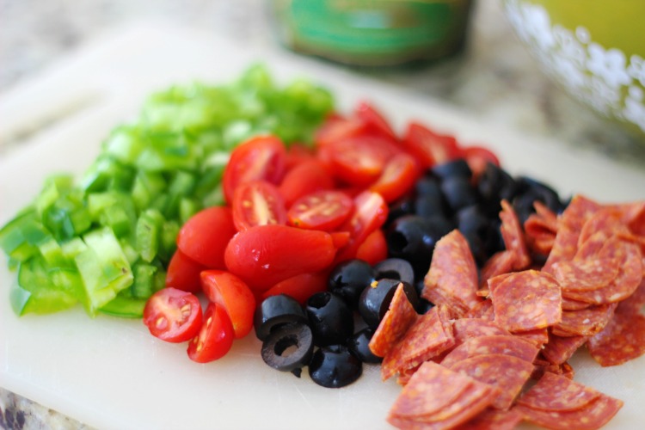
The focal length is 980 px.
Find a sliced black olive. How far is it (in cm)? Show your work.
Location: (416, 240)
Edges: (392, 256), (446, 219)
Apparent size = sqrt((446 - 392)^2 + (256 - 219)^2) = 65 px
Physical size ≈ 2.2 cm
Distance = focal length * physical size / apparent size = 980 * 2.2 / 65 = 33.2 cm
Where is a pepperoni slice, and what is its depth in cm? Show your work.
Location: (492, 347)
Edges: (444, 357), (535, 346)
Apparent size = sqrt((535 - 444)^2 + (357 - 346)^2) = 92 px
Physical size ≈ 2.7 cm
Distance = focal length * physical size / apparent size = 980 * 2.7 / 92 = 28.8 cm
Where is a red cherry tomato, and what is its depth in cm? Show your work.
Location: (277, 254)
Edges: (225, 260), (334, 247)
Apparent size = sqrt((334 - 225)^2 + (260 - 247)^2) = 110 px
Physical size ≈ 3.5 cm
Distance = focal length * physical size / apparent size = 980 * 3.5 / 110 = 31.2 cm
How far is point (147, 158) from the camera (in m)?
0.352
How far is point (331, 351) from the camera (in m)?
0.302
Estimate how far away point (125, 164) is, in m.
0.351
